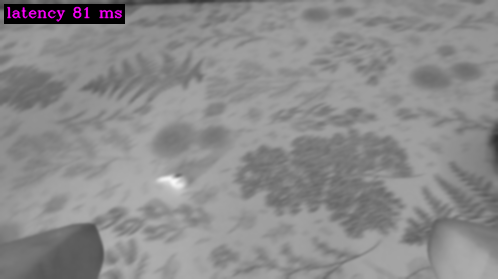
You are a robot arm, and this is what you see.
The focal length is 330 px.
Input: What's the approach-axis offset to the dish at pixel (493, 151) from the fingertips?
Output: 127 mm
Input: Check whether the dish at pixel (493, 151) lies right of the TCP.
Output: Yes
